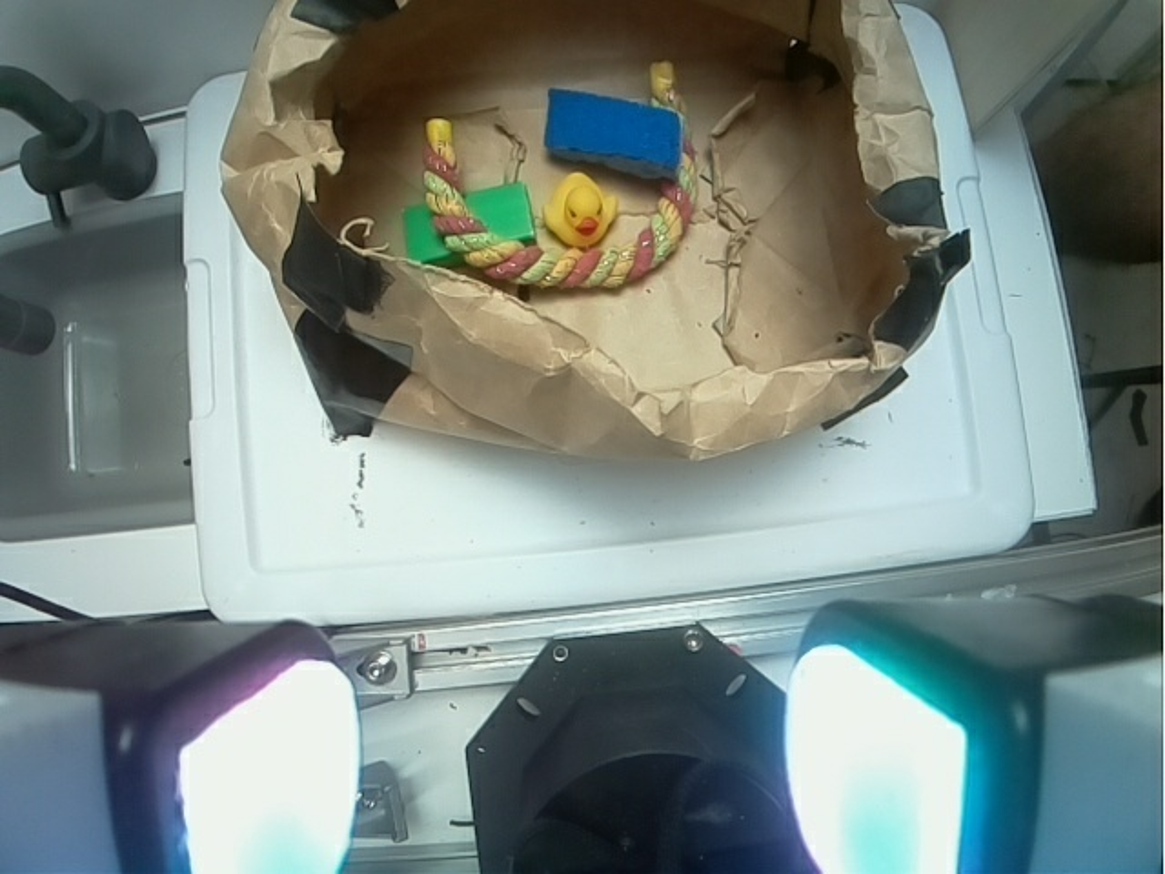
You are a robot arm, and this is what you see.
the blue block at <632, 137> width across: 0.030 meters.
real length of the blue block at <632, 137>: 0.065 meters.
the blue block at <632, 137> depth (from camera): 0.278 meters.
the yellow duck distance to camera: 0.280 meters.
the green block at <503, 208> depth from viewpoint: 0.284 meters.
